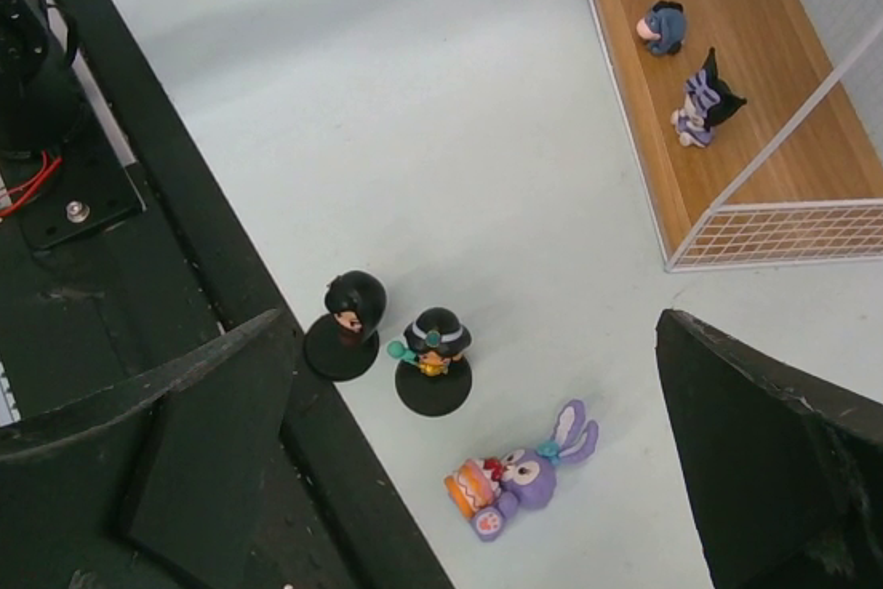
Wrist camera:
Q: How far is the purple plastic bunny at (530,468) in front of your fingers, counting only the gripper's forward direction?
A: 4.0 cm
Q: Lateral offset, tool tip to the purple plastic bunny at (530,468)?
A: right by 2.9 cm
